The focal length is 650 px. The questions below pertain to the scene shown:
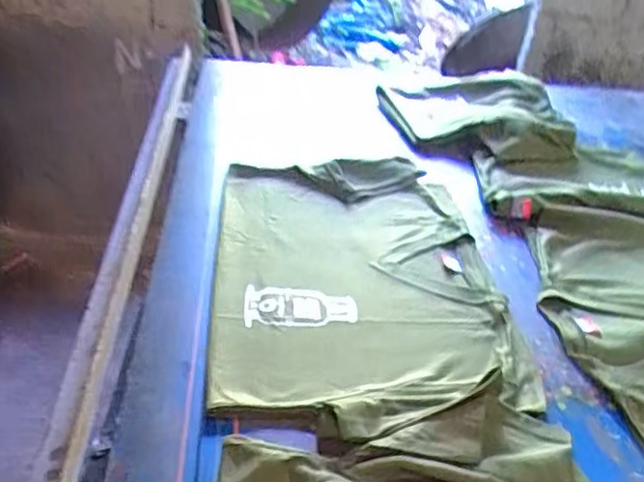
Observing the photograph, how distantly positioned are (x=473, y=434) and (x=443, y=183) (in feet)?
1.780

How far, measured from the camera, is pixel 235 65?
54.00 inches

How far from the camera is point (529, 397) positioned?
65.7 cm

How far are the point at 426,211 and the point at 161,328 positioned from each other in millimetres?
438

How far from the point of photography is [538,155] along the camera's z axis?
42.63 inches

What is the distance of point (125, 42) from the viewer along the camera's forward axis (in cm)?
186.8

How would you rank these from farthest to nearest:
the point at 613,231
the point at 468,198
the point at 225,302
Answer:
the point at 468,198, the point at 613,231, the point at 225,302

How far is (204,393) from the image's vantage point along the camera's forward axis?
2.066 feet

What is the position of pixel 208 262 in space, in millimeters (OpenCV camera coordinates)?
(-138, 26, 799)

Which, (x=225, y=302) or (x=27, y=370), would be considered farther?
(x=27, y=370)

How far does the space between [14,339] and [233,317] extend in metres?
1.499

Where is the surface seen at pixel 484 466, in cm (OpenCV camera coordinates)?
(14.2, 19.7, 55.7)

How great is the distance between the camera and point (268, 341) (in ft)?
2.322

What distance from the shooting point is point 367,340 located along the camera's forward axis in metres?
0.712

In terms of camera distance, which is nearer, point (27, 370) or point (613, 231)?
point (613, 231)

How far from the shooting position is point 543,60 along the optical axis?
1879 mm

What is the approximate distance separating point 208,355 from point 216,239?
0.220 metres

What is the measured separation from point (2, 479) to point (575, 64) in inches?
74.42

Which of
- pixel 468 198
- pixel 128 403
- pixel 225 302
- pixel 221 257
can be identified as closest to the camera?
pixel 128 403

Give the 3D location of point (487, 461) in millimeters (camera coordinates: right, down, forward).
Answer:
(146, 194, 561)

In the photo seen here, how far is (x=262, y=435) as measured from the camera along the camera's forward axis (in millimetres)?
589

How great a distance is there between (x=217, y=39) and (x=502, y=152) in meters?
1.150

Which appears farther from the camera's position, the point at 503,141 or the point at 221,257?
the point at 503,141
